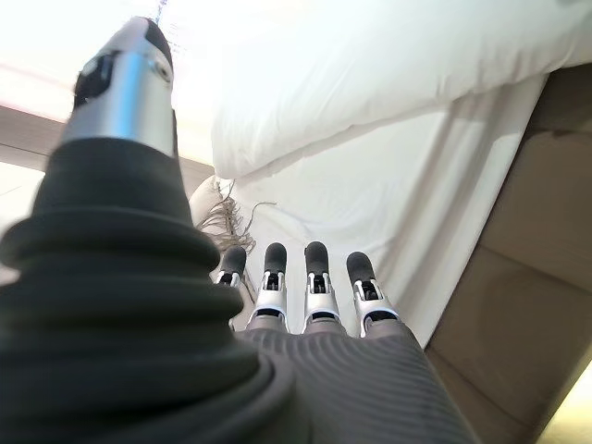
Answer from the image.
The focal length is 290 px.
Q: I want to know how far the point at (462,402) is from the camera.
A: 17.8in
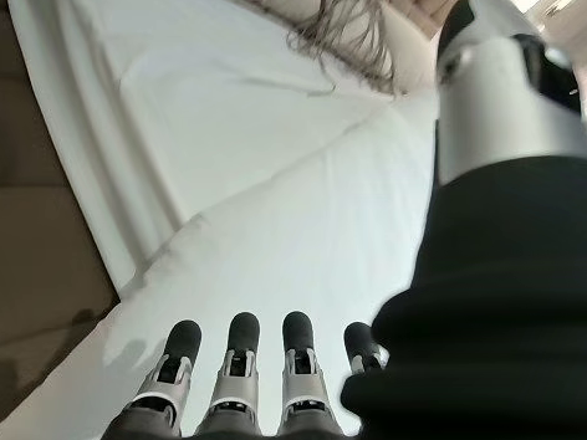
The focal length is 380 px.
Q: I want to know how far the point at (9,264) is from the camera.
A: 16.4in
